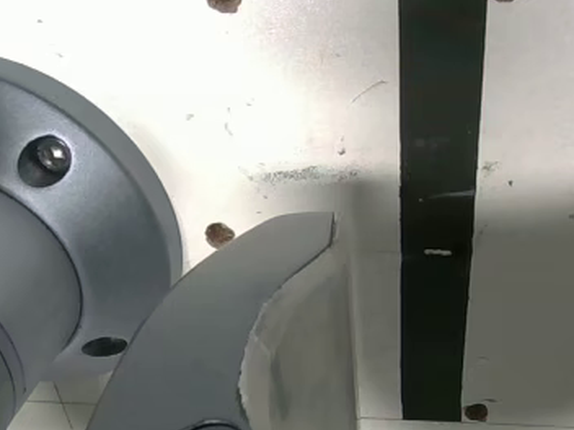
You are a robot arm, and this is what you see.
What's the camera depth reading for point (x=248, y=140) in m?
0.171 m
Say the depth of point (x=503, y=178). Use m.
0.164 m
Camera-to-black strip range in m?
0.168 m
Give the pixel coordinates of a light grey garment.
I don't see the light grey garment anywhere in the frame.
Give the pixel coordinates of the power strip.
This image doesn't seem to have a power strip in it.
